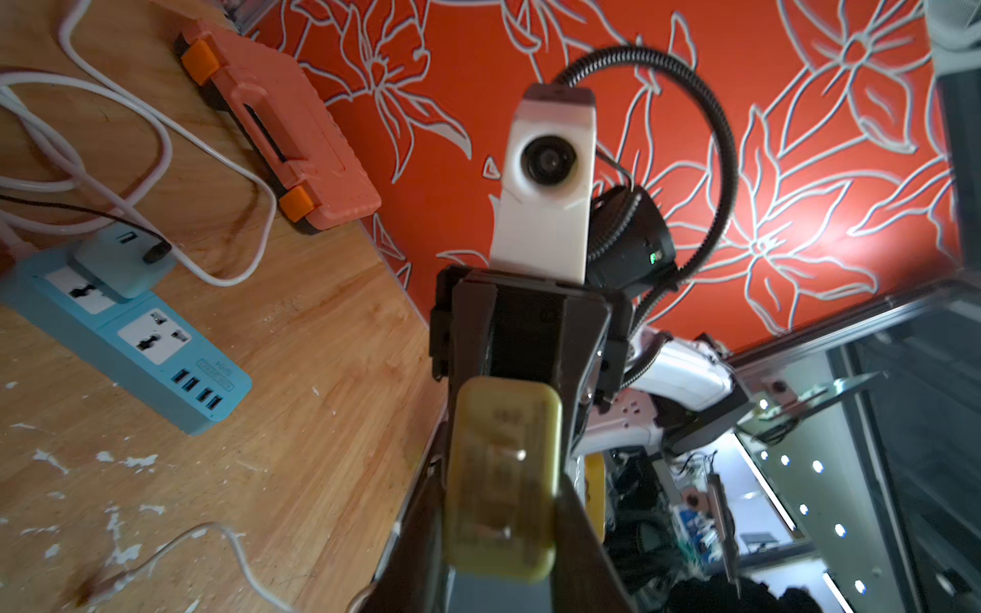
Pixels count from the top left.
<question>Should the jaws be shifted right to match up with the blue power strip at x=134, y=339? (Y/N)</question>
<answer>N</answer>
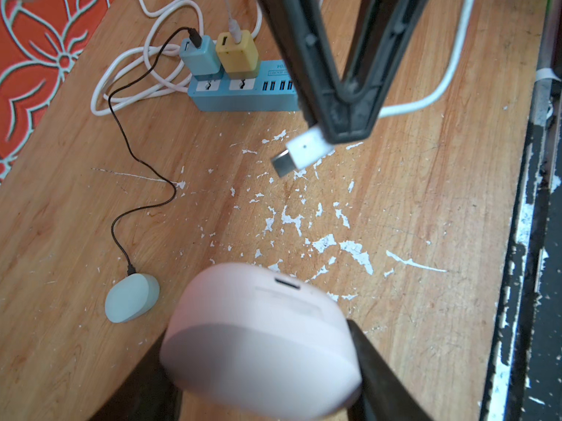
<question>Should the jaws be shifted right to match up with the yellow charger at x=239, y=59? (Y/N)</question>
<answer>N</answer>
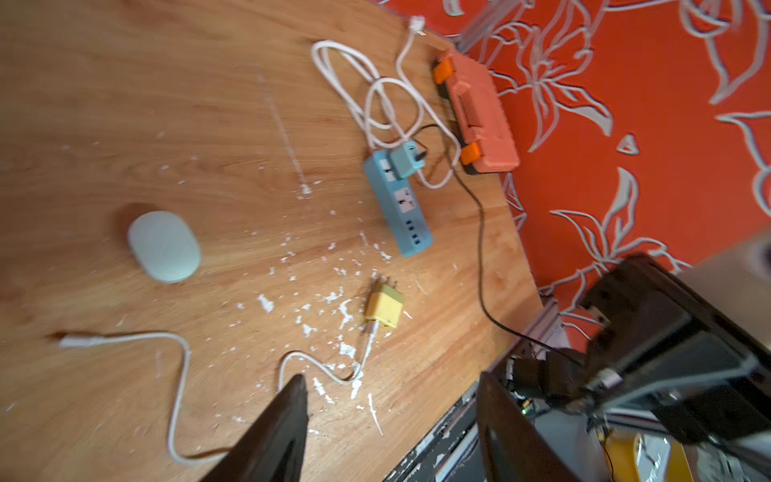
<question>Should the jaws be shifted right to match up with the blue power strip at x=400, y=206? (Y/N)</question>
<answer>Y</answer>
